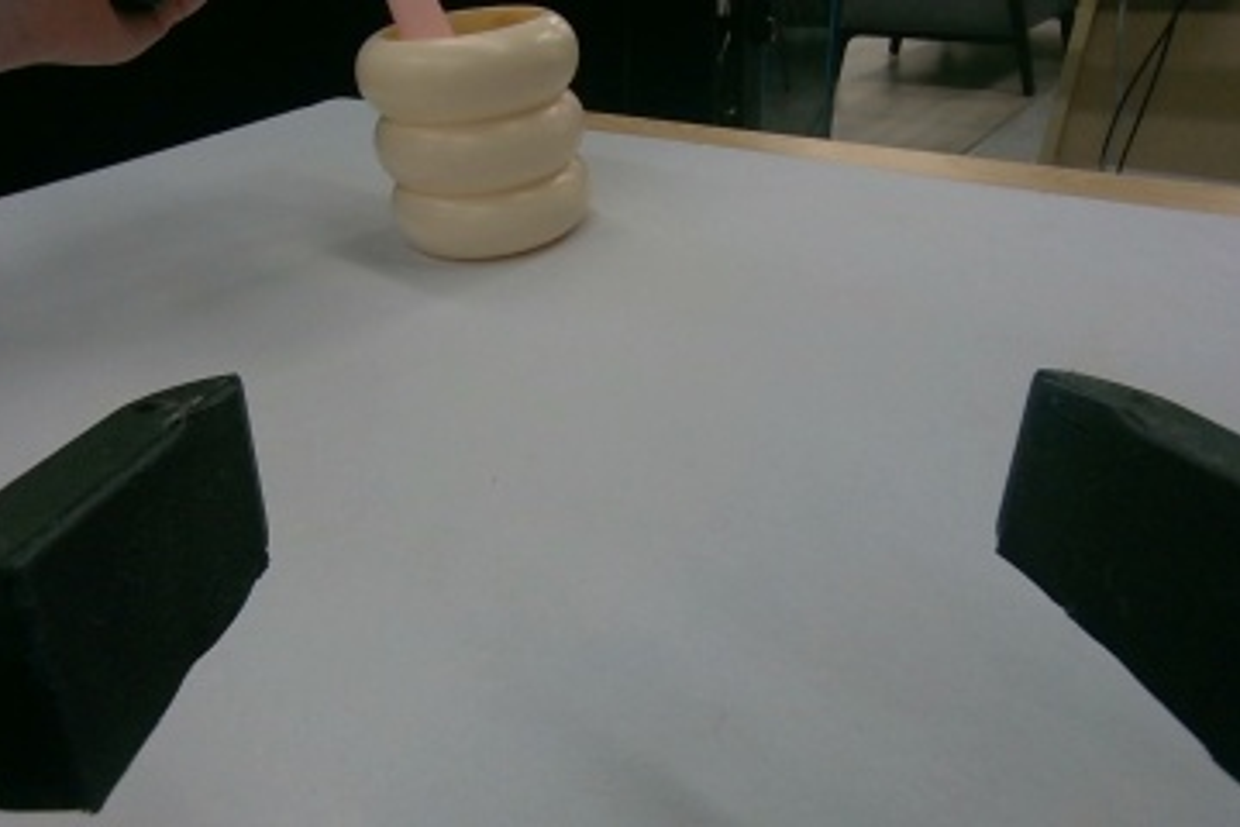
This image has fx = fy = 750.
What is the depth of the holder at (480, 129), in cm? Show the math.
Real size ≈ 9.6 cm
Opposite edges: (377, 144), (583, 124)
Apparent size = √((583 - 377)² + (144 - 124)²) = 207 px
Distance from the camera = focal length × real size / apparent size = 750 × 9.6 / 207 = 34.8 cm
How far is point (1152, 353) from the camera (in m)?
0.247
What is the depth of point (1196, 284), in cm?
28.0
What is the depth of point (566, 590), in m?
0.192
